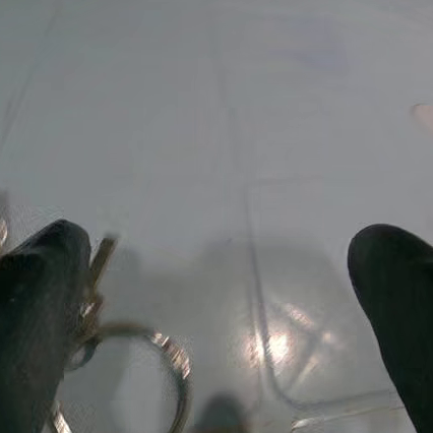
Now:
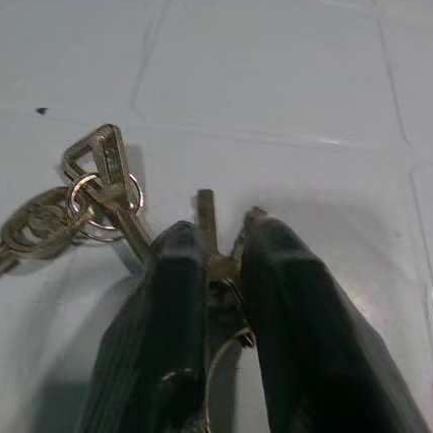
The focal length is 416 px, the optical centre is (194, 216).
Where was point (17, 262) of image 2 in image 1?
out of view
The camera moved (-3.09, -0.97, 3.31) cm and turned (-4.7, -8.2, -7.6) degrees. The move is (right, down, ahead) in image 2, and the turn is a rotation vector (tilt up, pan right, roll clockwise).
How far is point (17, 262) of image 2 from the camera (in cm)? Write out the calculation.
Match in image 1: out of view, so can't triangulate
Depth by eye ≈ 10.9 cm
